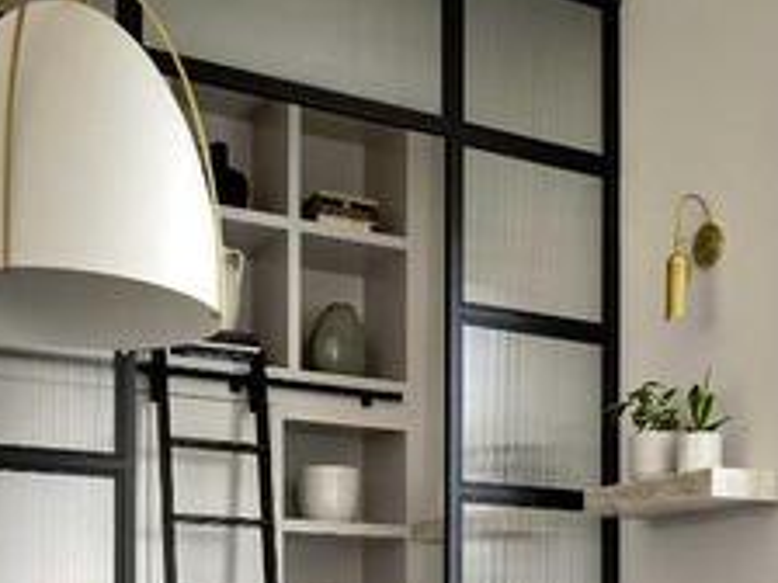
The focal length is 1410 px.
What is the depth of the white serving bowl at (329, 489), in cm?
468.8
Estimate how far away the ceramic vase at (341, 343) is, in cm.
470.7
